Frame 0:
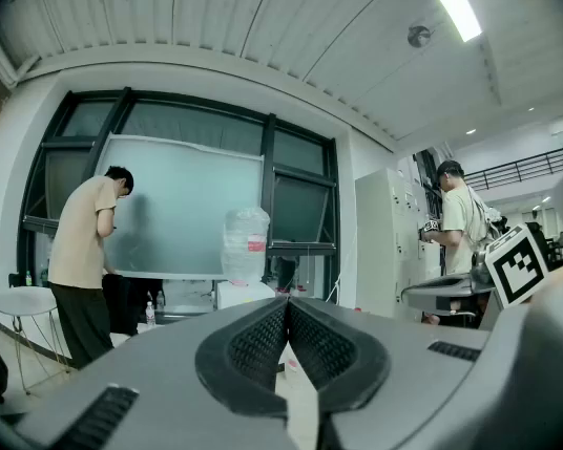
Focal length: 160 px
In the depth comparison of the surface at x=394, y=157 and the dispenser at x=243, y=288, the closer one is the dispenser at x=243, y=288.
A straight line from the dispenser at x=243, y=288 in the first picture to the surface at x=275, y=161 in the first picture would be 4.7 feet long.
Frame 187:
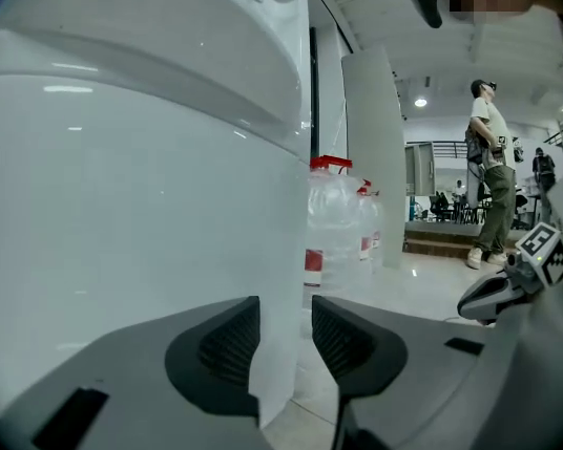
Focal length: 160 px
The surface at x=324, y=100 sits 3.8 feet from the camera.
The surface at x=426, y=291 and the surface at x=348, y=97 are 4.8 feet apart.
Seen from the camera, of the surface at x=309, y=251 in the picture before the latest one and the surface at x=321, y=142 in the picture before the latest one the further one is the surface at x=321, y=142 in the picture before the latest one.
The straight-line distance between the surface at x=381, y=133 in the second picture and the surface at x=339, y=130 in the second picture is 1.1 feet.
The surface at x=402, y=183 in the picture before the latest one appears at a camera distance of 4.6 feet.
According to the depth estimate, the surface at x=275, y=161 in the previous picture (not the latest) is 5.7 feet from the camera.
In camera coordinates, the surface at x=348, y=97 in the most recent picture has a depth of 3.4 feet.
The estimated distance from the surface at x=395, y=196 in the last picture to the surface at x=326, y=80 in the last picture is 4.0 feet.
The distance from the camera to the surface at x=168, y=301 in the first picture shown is 4.0 feet.
